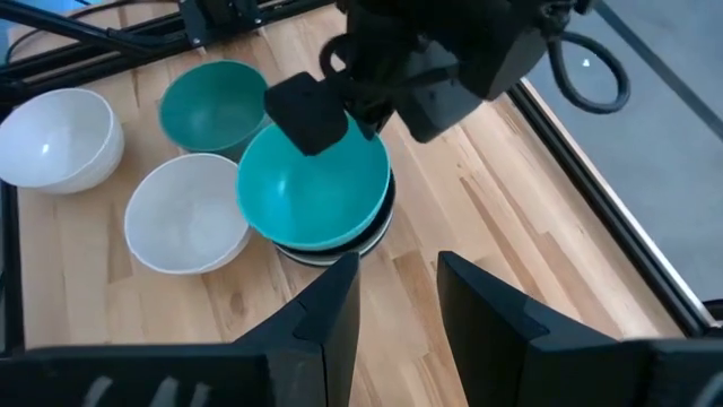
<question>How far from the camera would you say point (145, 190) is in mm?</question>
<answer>Roughly 451 mm.</answer>
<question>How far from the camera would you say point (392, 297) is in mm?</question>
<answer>Roughly 459 mm.</answer>
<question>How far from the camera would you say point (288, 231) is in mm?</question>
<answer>Roughly 362 mm.</answer>
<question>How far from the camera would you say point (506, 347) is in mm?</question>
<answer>Roughly 65 mm.</answer>
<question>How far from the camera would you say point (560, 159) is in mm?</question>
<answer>Roughly 523 mm.</answer>
